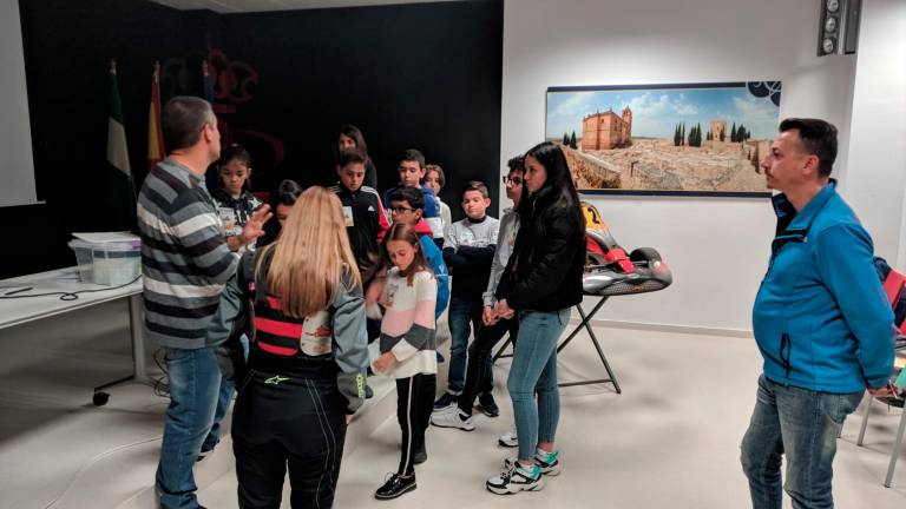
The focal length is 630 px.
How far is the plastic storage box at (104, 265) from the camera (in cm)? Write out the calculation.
Opposite edges: (75, 261), (140, 264)
Physical size ≈ 32.3 cm
Apparent size = √((140 − 75)² + (264 − 261)²) = 65 px
Depth = focal length × physical size / apparent size = 630 × 32.3 / 65 = 313.1 cm
